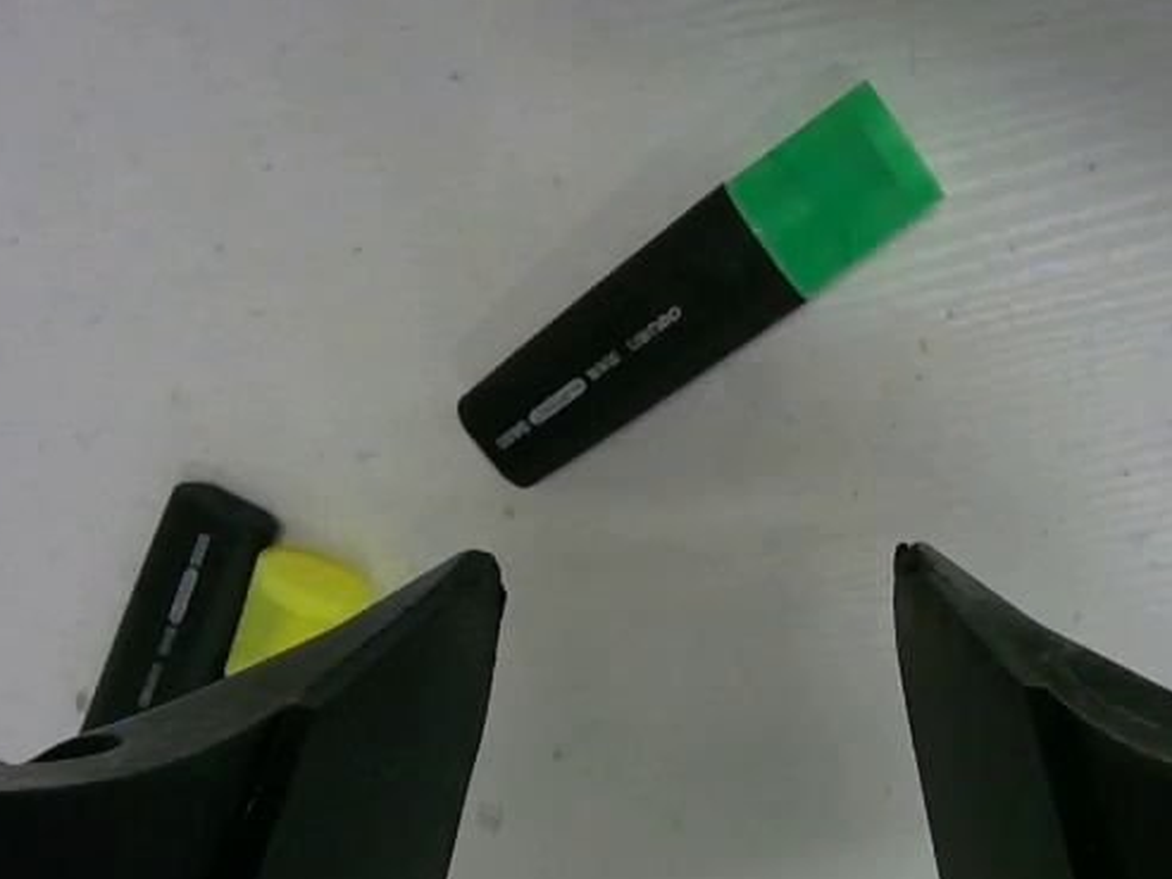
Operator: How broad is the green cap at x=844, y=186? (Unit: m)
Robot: 0.032 m
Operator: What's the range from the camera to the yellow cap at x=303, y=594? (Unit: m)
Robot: 0.207 m
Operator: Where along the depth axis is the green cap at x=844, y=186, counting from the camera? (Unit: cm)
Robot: 17.0 cm
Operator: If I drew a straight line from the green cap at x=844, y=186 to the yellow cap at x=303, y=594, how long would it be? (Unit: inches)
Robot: 5.7 in
